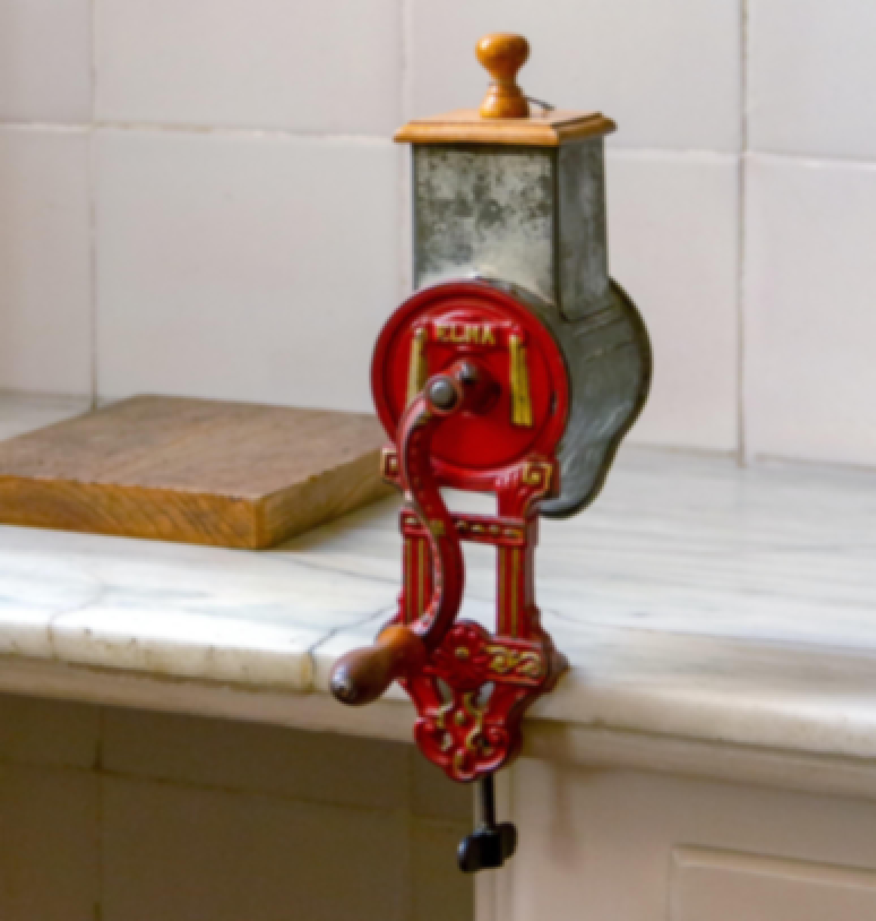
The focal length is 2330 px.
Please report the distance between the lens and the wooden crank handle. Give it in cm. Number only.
100.1

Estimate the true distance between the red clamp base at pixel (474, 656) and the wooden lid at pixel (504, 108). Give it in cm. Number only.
24.4

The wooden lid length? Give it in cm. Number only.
9.5

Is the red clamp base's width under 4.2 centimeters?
No

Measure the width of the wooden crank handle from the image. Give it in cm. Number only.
1.9

